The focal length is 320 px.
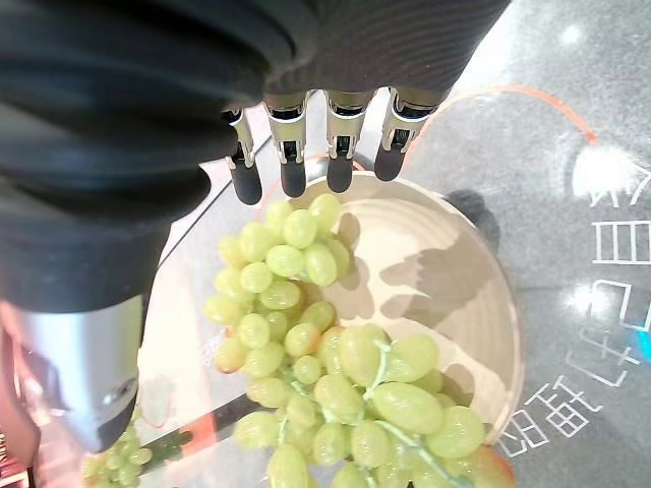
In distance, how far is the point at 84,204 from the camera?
47mm

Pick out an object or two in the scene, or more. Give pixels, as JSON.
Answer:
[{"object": "shallow beige round plate", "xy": [448, 260]}]

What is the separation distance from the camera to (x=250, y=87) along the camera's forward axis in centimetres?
6.4

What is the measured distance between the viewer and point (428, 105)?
10.6 cm

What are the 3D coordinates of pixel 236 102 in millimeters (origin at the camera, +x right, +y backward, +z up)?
(-15, -64, 31)

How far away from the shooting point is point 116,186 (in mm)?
50

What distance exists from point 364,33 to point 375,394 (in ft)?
0.47

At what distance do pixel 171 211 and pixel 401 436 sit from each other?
5.53 inches

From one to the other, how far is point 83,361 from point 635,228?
220 mm

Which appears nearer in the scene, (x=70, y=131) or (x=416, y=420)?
(x=70, y=131)

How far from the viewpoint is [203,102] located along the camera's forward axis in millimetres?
57

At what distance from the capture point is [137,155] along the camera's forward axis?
4.8 cm

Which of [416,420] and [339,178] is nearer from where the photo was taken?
[416,420]

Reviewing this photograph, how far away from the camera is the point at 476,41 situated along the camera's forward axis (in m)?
0.07

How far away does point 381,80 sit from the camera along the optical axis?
3.37 inches

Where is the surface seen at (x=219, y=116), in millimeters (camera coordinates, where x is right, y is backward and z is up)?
(-18, -64, 28)

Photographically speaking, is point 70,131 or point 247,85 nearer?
point 70,131

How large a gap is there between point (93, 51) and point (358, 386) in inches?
6.25
